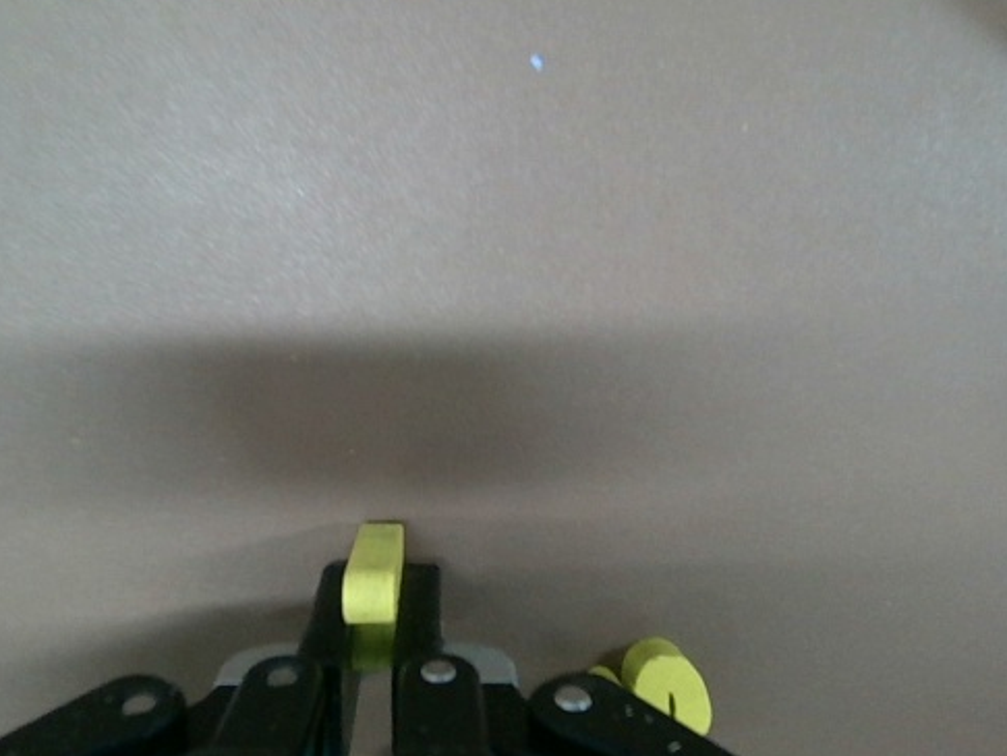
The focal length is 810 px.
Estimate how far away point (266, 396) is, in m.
0.158
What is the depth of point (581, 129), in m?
0.165
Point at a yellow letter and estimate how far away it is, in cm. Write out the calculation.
Position in the image: (373, 572)
Endpoints: (340, 592), (399, 599)
Span in the image = √((399 − 340)² + (599 − 592)²) = 59 px
True span ≈ 1.0 cm
Depth = focal length × true span ÷ span in the image = 810 × 1.0 ÷ 59 = 13.7 cm
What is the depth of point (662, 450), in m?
0.169
